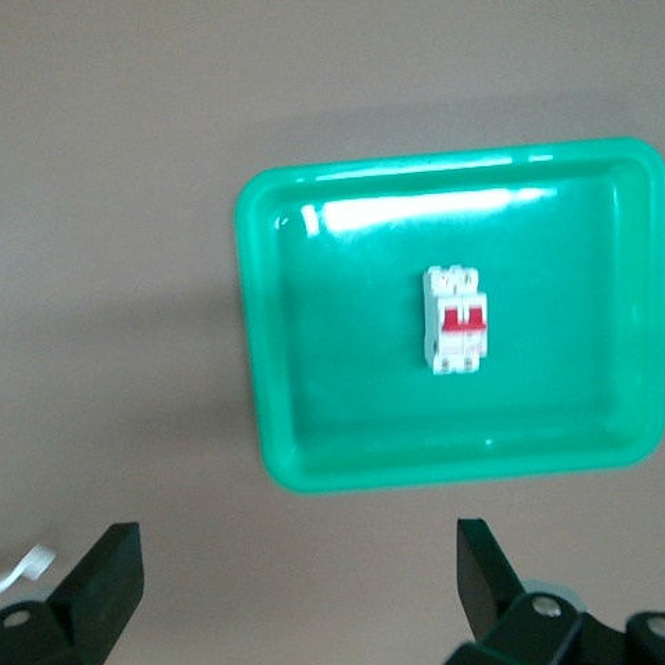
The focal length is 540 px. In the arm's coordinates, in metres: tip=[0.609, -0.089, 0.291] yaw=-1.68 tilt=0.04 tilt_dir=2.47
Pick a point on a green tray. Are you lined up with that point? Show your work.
Green tray: pixel (560, 225)
Going straight down, the gripper lands at: (325, 353)
Gap right in the image ≈ 0.194 m
Gap up in the image ≈ 0.106 m
Image right, in the arm's axes = (cos(yaw), sin(yaw)) = (cos(-1.68), sin(-1.68)) = (-0.109, -0.994)
Image up, in the arm's axes = (-sin(yaw), cos(yaw)) = (0.994, -0.109)
Move = gap right × image right + gap up × image up = 0.194 × (-0.109, -0.994) + 0.106 × (0.994, -0.109) = (0.084, -0.204) m
Goal = tip + move = (0.609, -0.089) + (0.084, -0.204) = (0.693, -0.293) m
Distance to move = √(0.084² + (-0.204)²) = 0.221 m
Lined up (within 0.02 m)? 0.221 ≥ 0.02, so no
